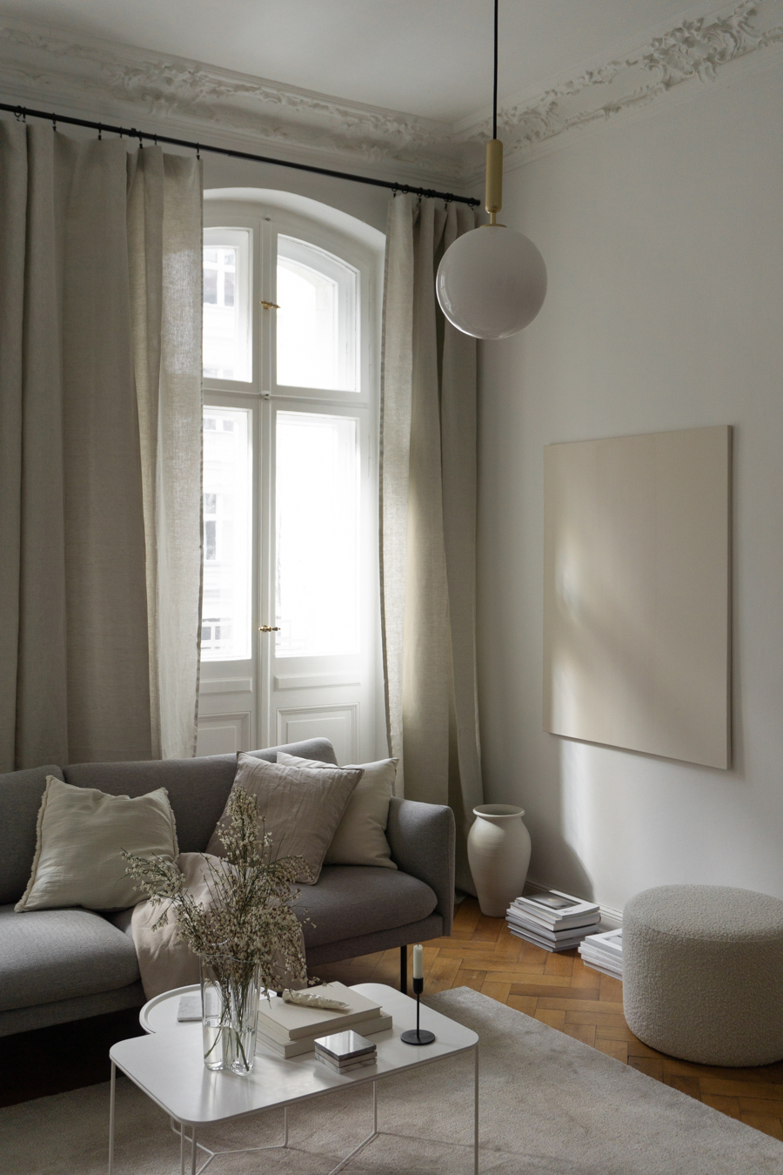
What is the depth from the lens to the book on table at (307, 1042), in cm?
228.5
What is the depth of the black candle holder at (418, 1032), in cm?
234.4
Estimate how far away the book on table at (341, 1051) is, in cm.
221.9
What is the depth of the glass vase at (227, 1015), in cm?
217.2
